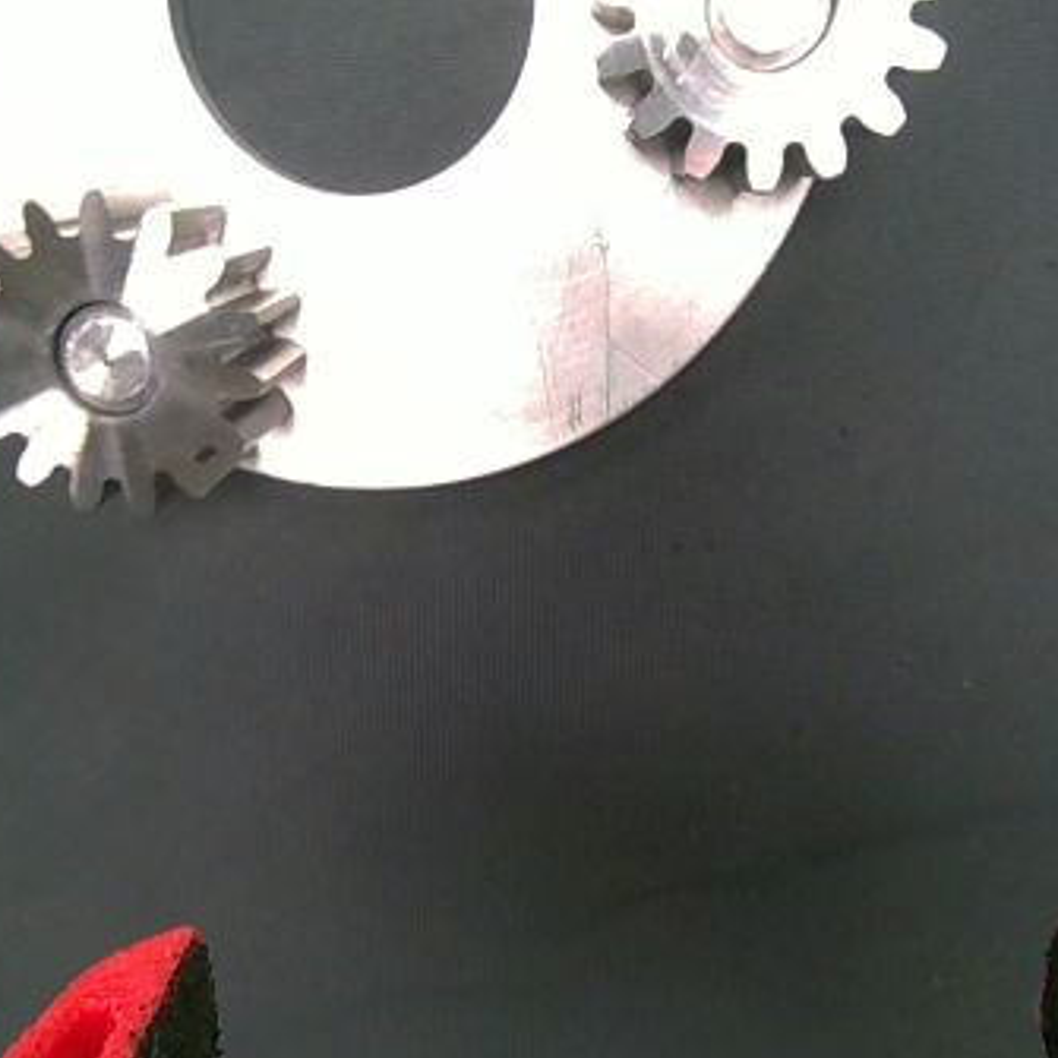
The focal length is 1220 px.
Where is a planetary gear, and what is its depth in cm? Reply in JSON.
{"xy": [800, 36], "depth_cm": 15.5}
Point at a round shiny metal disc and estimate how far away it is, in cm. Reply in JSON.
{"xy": [503, 304], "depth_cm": 17.5}
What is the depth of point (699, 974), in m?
0.228
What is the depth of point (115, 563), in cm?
20.2
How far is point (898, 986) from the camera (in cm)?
22.7
